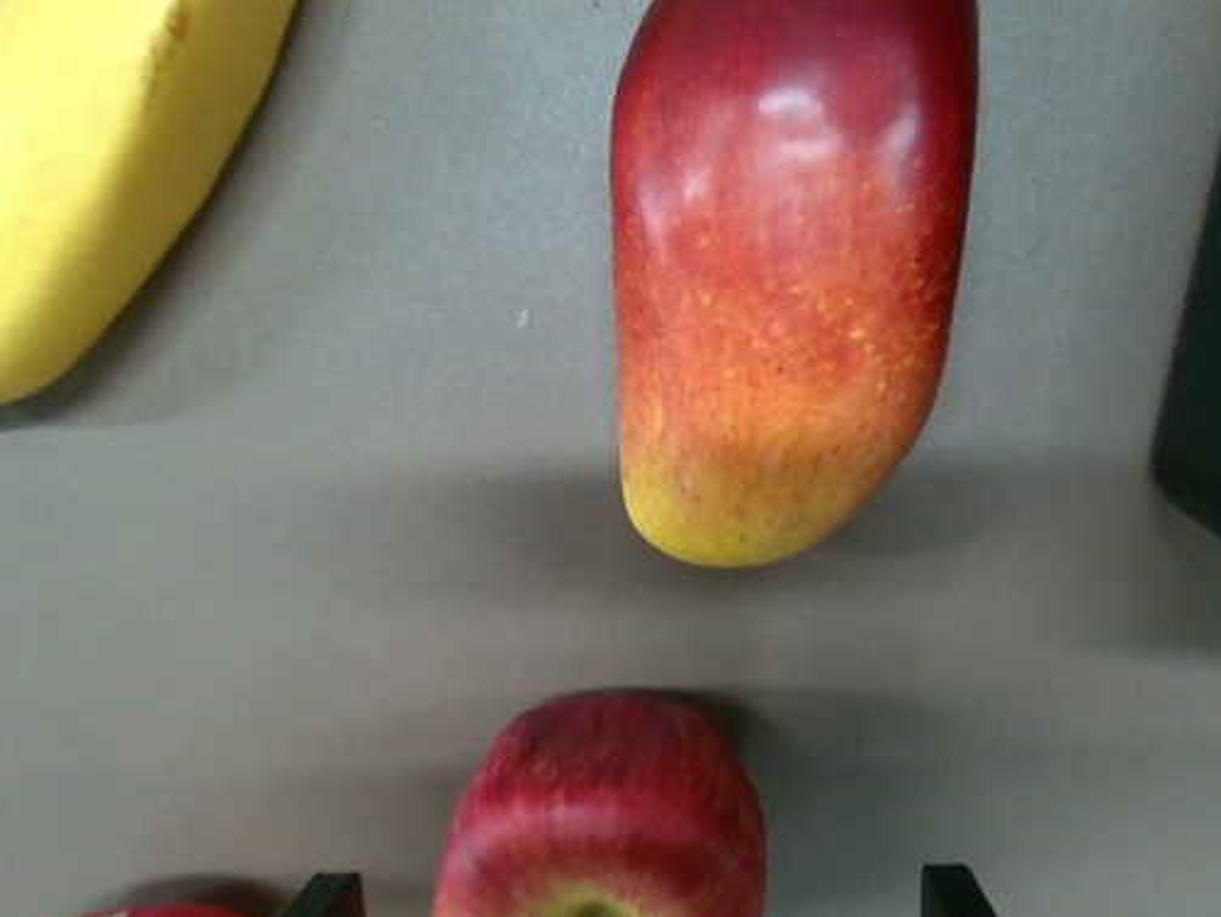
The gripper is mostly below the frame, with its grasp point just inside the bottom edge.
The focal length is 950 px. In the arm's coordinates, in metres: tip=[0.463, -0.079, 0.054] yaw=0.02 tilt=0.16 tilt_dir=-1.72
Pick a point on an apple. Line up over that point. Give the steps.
Apple: pixel (599, 886)
Where the gripper would land: (651, 869)
Gap right in the picture ≈ -0.010 m
Gap up in the picture ≈ -0.004 m
Picture right, in the arm's axes = (cos(yaw), sin(yaw)) = (cos(0.02), sin(0.02)) = (1.000, 0.020)
Picture up, in the arm's axes = (-sin(yaw), cos(yaw)) = (-0.020, 1.000)
Move = gap right · picture right + gap up · picture up = -0.010 · (1.000, 0.020) + (-0.004) · (-0.020, 1.000) = (-0.010, -0.004) m
Goal = tip + move = (0.463, -0.079) + (-0.010, -0.004) = (0.453, -0.083) m
Distance to move = √((-0.010)² + (-0.004)²) = 0.011 m
Lined up to begin with (within 0.02 m)? 0.011 < 0.02, so yes
